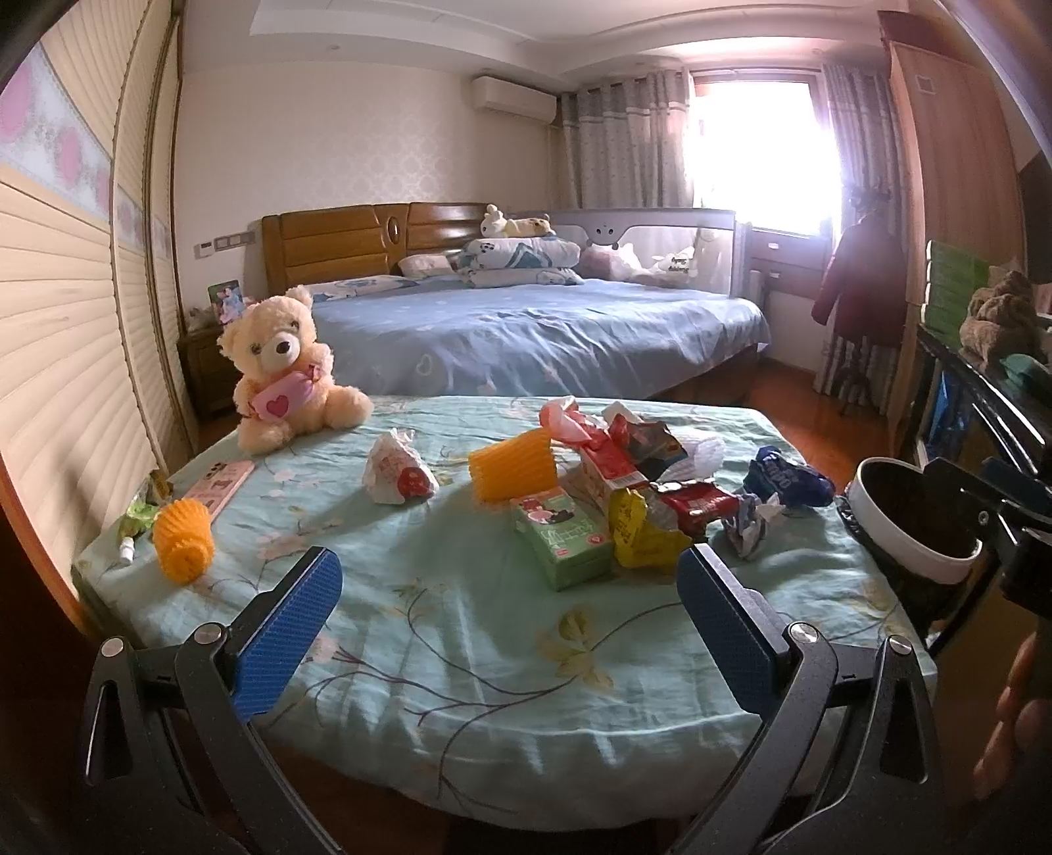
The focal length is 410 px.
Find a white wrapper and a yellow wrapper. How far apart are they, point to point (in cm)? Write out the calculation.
White wrapper: pixel (398, 471), depth: about 37.8 cm
Yellow wrapper: pixel (635, 537), depth: about 26.4 cm
Gap in the image plane: about 19.5 cm
Depth gap = 37.8 - 26.4 = 11.4 cm
Distance = sqrt(gap in the image plane^2 + depth gap^2) = sqrt(19.5^2 + 11.4^2) = 22.6 cm
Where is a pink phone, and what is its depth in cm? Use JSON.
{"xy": [221, 484], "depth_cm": 40.3}
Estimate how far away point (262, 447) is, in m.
0.471
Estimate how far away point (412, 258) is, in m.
2.533
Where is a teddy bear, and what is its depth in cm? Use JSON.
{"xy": [283, 369], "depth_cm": 46.6}
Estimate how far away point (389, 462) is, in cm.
37.3
